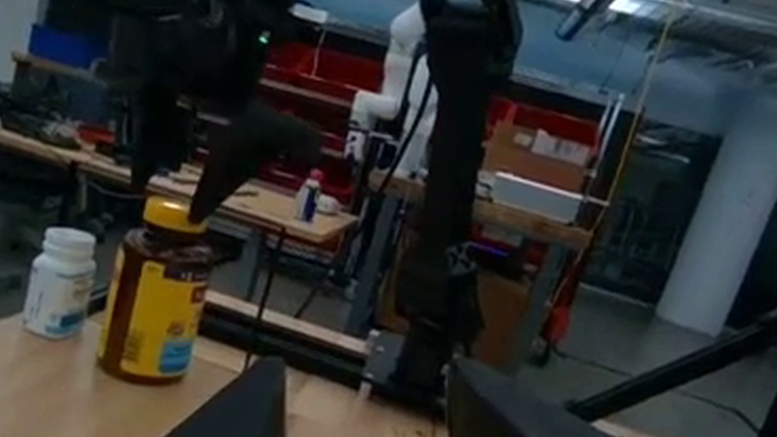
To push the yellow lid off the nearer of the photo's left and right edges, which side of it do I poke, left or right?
right
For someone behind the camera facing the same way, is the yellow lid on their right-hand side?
no
